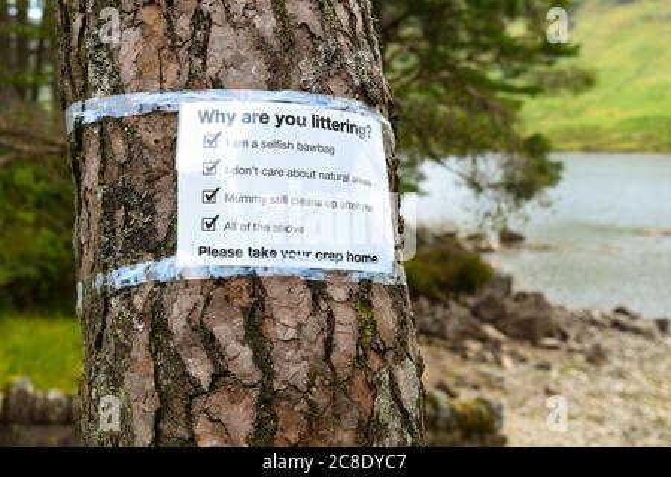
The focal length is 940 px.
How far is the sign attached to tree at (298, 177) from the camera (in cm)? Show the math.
Opposite edges: (177, 186), (389, 186)
True size ~ 31.7 cm
Size in pixels = 389 - 177 = 212 px
Distance from the camera = focal length * true size / size in pixels = 940 * 31.7 / 212 = 140.6 cm
